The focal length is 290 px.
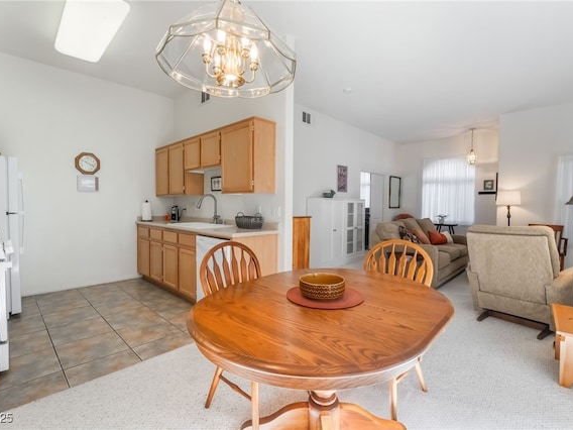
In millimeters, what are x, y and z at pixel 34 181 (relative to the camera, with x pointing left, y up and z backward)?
(3256, 437, -3598)

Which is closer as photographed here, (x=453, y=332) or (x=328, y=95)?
(x=453, y=332)

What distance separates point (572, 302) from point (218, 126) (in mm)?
4257

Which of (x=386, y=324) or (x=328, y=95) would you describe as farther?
(x=328, y=95)

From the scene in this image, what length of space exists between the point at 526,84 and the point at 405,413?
4.80m

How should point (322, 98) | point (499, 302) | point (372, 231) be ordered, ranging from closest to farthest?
point (499, 302)
point (322, 98)
point (372, 231)

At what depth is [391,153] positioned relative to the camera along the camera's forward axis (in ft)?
26.2

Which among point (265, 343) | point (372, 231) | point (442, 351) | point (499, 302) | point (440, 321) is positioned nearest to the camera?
point (265, 343)

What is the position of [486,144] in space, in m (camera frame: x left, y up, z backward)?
(-4.54, 1.59, -6.62)

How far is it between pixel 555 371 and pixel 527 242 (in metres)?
1.01

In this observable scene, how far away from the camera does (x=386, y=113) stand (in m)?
5.49

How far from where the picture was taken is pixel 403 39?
3059mm

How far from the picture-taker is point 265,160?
3120 mm

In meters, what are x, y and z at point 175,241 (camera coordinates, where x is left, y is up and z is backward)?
(1.41, -0.34, -3.55)

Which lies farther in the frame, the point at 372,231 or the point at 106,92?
the point at 372,231

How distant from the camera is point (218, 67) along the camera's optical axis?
1563mm

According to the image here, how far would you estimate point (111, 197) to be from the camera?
13.9ft

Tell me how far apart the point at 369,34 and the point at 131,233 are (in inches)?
166

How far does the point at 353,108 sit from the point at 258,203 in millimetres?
3019

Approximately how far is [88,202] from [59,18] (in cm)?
225

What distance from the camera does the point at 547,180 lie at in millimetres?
5139

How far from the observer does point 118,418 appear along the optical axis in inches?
61.6

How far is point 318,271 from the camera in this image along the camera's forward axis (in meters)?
1.85
